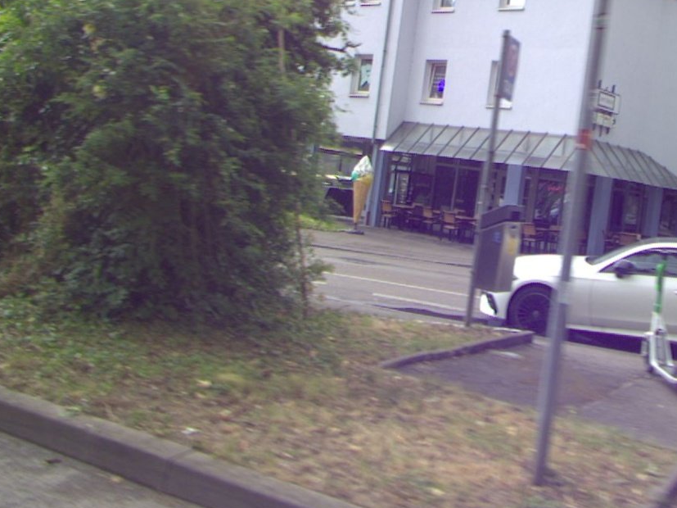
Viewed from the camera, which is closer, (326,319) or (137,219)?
(137,219)

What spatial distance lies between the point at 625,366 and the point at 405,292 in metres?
5.53

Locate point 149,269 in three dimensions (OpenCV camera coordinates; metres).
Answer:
(-1.32, 0.09, 6.19)

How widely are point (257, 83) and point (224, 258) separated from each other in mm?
1263

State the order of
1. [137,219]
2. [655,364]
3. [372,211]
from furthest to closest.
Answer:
[372,211] → [655,364] → [137,219]

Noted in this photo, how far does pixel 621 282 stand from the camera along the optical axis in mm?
9777

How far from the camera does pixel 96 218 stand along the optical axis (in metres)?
6.84

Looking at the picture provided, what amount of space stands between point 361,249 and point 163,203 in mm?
13453

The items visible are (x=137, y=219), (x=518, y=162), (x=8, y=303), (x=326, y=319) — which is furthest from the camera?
(x=518, y=162)

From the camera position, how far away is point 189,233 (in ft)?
22.0

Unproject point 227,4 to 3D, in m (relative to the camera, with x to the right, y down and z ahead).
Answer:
(-0.79, -1.75, 6.06)

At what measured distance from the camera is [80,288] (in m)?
6.46

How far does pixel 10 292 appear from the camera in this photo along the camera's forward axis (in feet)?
22.5

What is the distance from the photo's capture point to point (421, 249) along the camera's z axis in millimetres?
21104

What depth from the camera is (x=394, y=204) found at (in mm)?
28191

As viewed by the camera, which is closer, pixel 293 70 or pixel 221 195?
pixel 221 195

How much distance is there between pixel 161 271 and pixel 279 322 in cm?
119

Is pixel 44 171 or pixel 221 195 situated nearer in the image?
pixel 221 195

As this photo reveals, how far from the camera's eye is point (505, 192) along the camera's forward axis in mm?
23203

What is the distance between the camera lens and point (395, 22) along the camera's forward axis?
25.8 meters

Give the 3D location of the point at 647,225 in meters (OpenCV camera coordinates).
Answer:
(10.06, -0.87, 25.09)

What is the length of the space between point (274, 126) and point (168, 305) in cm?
154

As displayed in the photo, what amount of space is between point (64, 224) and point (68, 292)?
19.9 inches
